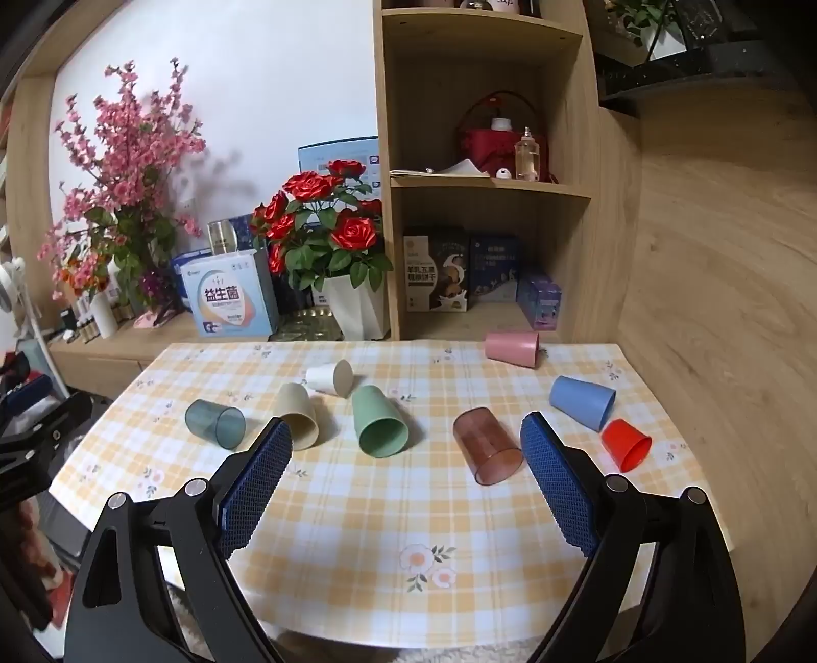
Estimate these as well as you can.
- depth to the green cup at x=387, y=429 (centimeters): 47.4
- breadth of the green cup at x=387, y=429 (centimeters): 6.4
